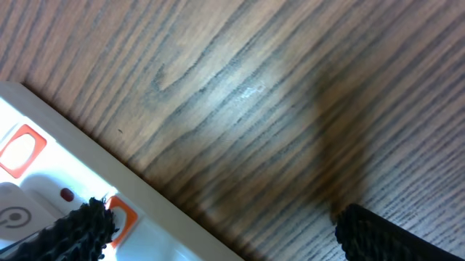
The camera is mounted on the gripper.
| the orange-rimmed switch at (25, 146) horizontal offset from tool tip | left: 0.093 meters |
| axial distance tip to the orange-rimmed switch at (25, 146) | 0.021 meters |
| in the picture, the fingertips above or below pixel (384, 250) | above |
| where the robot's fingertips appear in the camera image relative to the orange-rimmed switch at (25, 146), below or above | below |
